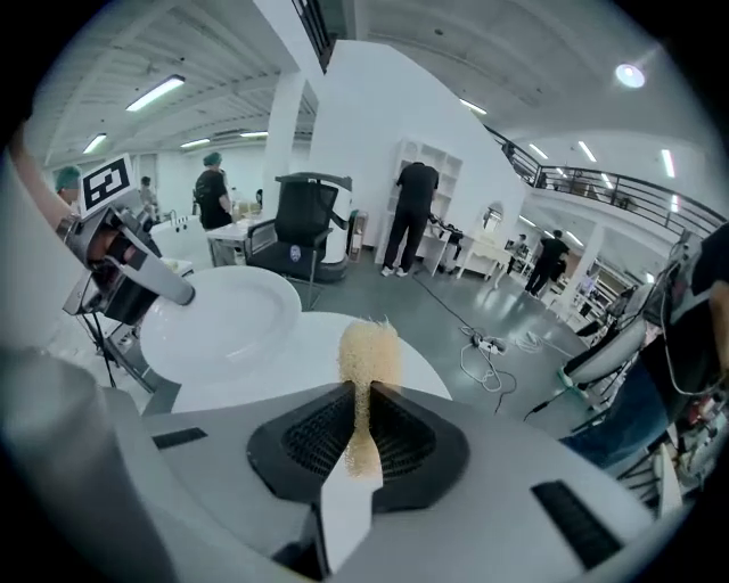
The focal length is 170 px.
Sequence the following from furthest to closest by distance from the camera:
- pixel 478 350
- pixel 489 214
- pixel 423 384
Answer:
pixel 489 214 → pixel 478 350 → pixel 423 384

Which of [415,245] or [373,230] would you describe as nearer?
[415,245]

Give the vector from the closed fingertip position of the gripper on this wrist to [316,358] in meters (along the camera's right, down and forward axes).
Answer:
(-0.089, 0.077, 0.219)

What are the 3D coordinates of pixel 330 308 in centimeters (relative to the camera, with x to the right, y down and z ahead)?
(-29.9, 13.0, 151.7)

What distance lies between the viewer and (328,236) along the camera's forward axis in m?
1.506

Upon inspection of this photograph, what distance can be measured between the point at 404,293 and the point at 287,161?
205.2 cm

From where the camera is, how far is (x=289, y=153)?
1.523 metres

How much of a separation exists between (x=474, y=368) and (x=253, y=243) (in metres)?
2.287

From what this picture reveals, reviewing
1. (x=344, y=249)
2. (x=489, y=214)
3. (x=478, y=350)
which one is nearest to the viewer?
(x=478, y=350)

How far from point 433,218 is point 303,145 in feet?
12.659

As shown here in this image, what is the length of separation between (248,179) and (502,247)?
6081 mm

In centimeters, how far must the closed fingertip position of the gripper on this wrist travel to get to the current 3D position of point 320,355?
25.0

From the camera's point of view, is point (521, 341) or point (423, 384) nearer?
point (423, 384)

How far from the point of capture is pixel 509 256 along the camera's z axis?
264.7 cm

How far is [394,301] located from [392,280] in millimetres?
451

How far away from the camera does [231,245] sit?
4.503 feet

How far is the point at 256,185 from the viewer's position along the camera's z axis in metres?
3.479

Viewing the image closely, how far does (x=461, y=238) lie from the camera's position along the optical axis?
2.713 m

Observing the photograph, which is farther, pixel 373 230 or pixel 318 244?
pixel 373 230

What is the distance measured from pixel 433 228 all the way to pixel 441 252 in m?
0.444

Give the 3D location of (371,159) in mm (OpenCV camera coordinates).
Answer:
(114, -1974, 2153)

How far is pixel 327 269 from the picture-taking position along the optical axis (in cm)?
168.6

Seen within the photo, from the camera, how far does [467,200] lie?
8.079 feet

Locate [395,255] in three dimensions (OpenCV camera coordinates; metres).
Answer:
(0.408, -0.490, 2.159)

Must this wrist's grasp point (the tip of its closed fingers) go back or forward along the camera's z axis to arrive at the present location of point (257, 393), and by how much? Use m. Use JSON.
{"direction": "forward", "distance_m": 0.135}

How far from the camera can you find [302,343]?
34.6cm

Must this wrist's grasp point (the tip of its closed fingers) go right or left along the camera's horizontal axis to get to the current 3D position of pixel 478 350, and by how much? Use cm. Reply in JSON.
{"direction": "right", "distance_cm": 108.2}
